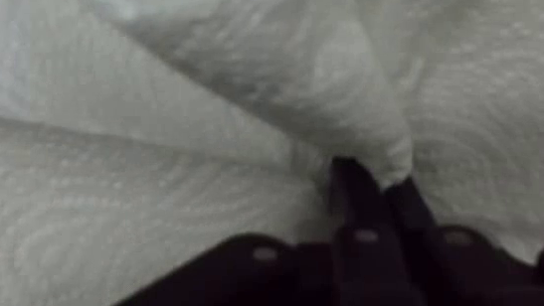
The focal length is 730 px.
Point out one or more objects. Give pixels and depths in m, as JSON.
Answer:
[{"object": "kitchen paper", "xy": [296, 76], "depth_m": 0.149}]

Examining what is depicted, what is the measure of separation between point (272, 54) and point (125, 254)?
0.187ft

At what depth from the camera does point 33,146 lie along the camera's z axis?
6.48 inches

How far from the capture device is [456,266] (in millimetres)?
121

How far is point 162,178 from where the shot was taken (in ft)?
0.54

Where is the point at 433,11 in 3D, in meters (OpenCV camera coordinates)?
(0.033, -0.029, 0.149)

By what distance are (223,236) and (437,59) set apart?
0.198 feet

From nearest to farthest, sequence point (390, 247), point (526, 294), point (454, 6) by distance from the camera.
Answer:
1. point (526, 294)
2. point (390, 247)
3. point (454, 6)

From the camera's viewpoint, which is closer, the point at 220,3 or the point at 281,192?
the point at 220,3

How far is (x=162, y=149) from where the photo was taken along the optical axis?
0.17m

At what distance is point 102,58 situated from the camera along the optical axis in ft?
0.52

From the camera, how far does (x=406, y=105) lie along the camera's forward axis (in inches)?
6.16

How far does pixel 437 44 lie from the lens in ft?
0.50

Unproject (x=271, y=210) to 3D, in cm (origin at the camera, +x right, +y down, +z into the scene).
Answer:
(0.0, 1.3, 16.4)

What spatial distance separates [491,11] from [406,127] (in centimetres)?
2.9

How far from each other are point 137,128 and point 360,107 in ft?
0.16

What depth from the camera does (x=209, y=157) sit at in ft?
0.54

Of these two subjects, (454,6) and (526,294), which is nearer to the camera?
(526,294)
